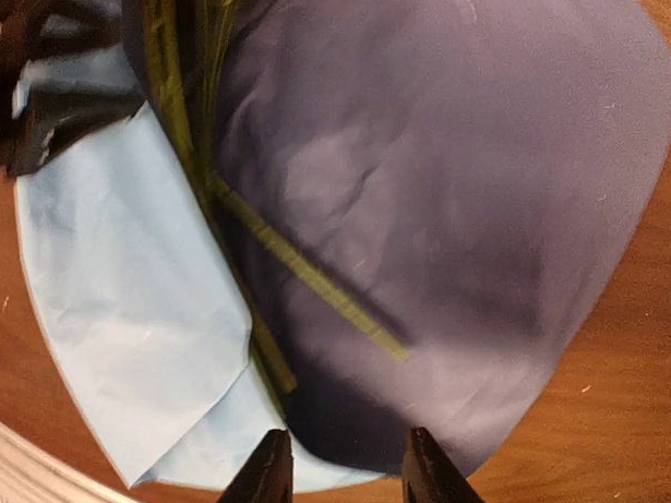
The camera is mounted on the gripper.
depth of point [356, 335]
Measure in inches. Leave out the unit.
7.4
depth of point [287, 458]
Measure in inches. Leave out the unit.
3.7
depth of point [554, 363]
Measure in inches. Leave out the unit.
7.0
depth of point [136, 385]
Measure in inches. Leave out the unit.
6.3
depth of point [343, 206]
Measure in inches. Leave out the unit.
7.4
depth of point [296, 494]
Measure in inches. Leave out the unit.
7.5
